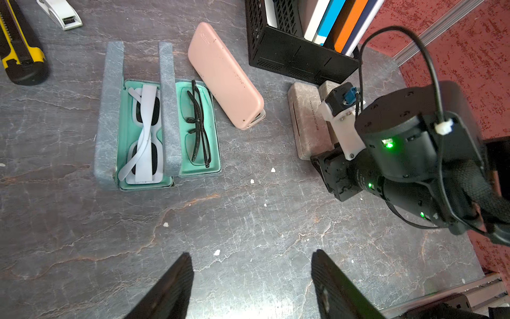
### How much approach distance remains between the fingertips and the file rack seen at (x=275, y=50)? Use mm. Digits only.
369

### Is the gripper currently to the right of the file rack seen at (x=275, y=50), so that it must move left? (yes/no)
no

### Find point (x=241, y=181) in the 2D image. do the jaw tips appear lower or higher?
lower

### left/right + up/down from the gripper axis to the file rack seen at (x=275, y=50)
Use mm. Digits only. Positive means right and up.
[49, 108]

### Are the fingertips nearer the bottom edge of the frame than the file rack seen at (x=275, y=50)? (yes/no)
yes

